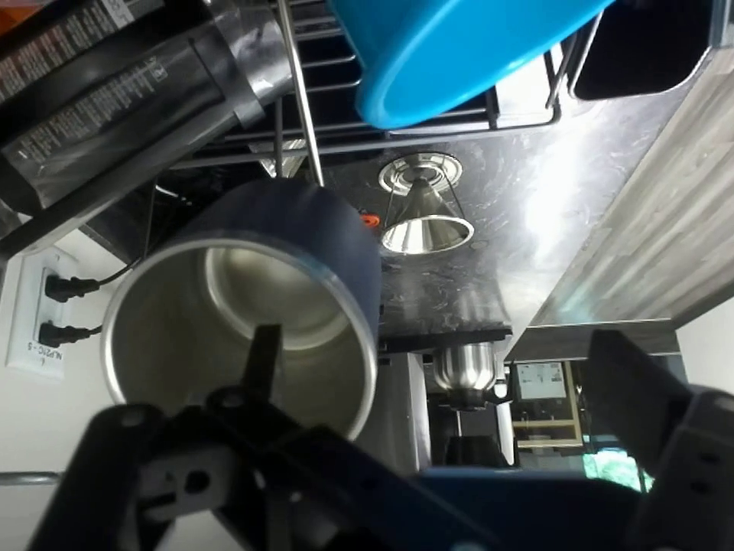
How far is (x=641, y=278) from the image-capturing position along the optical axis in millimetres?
3899

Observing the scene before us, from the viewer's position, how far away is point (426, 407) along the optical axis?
5.217ft

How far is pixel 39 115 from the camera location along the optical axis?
0.635 feet

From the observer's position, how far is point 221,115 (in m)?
0.277

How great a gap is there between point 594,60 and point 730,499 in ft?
0.834

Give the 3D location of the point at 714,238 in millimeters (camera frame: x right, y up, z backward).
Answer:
(1923, 206, -3239)

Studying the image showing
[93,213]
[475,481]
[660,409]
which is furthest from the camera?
[93,213]

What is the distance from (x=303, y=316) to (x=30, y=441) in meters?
0.343

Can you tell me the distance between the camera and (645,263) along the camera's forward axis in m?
3.604

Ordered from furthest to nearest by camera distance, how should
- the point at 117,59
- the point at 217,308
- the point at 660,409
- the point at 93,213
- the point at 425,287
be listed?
the point at 425,287 > the point at 93,213 > the point at 217,308 > the point at 117,59 > the point at 660,409

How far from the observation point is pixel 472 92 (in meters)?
0.217

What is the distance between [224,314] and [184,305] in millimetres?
25

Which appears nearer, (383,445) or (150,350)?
(150,350)

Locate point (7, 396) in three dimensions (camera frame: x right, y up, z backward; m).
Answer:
(-0.288, -0.097, -0.434)

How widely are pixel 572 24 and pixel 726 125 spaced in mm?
2376

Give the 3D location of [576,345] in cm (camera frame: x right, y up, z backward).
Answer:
(189.8, -63.7, -521.7)

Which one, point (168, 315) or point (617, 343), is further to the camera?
point (168, 315)

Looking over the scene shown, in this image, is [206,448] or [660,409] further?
[660,409]

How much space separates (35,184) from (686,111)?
2.287 meters

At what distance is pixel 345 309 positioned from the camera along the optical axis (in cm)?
17.4

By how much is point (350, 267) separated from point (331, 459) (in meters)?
0.108

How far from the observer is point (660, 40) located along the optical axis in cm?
28.4

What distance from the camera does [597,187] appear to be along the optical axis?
0.737 m
